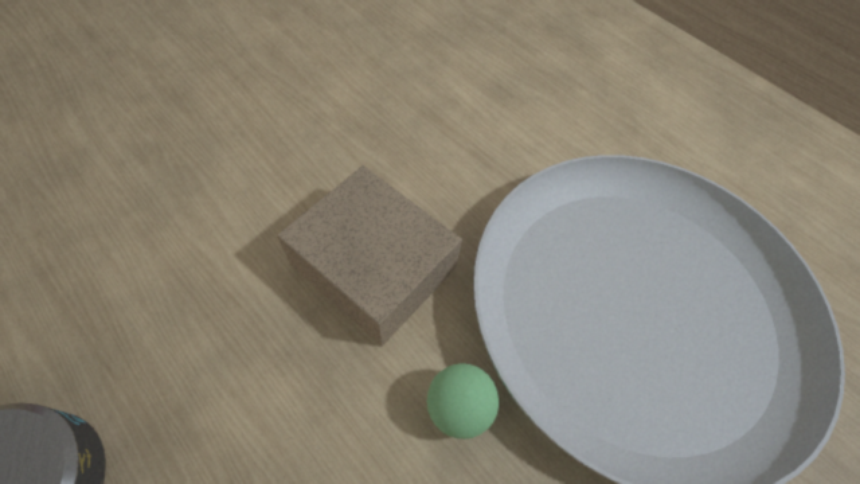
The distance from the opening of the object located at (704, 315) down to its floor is 2 cm.
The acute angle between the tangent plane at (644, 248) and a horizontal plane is 0 degrees.
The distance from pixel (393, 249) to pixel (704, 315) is 23 cm.
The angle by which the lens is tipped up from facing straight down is 30 degrees.
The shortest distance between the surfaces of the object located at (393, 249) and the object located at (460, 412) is 4 cm.
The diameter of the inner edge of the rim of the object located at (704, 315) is 24 cm.
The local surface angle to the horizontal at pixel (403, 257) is 0 degrees.
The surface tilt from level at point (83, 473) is 90 degrees.
